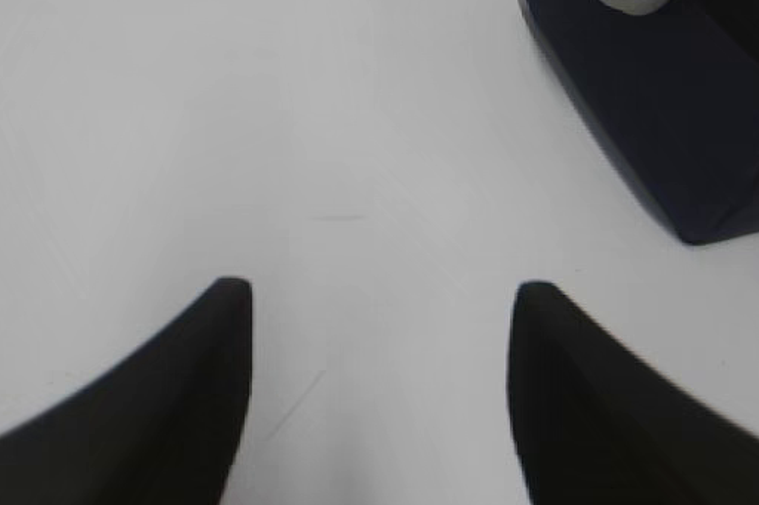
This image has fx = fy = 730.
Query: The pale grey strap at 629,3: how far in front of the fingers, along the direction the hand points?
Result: ~30.4 cm
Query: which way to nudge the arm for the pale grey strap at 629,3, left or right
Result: Right
